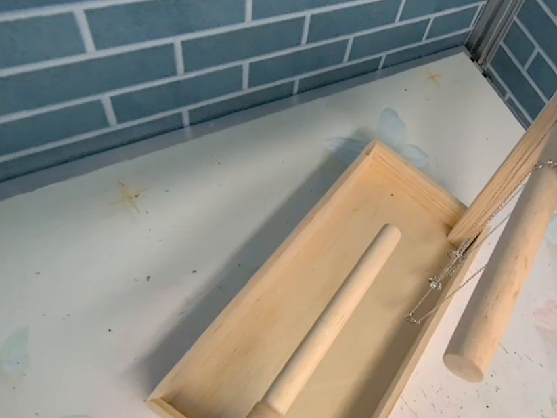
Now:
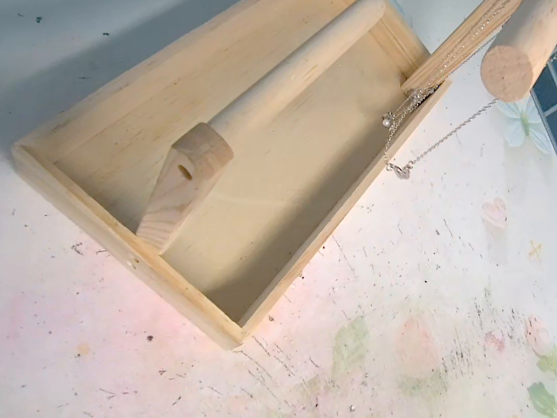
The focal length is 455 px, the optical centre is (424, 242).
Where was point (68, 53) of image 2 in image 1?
[169, 297]
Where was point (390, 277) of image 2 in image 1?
[452, 412]
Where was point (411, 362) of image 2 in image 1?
out of view
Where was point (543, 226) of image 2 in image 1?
out of view
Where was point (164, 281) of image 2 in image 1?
out of view
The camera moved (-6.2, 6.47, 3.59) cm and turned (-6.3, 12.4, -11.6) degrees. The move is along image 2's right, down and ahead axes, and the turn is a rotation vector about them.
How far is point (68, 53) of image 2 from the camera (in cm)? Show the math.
Match in image 1: (169, 297)
Lens distortion: small, but non-square pixels can throw off triangulation
Depth by eye ~ 28.7 cm
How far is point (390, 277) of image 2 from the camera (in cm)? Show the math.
Match in image 1: (452, 412)
Lens distortion: small, but non-square pixels can throw off triangulation
Depth by eye ~ 39.1 cm
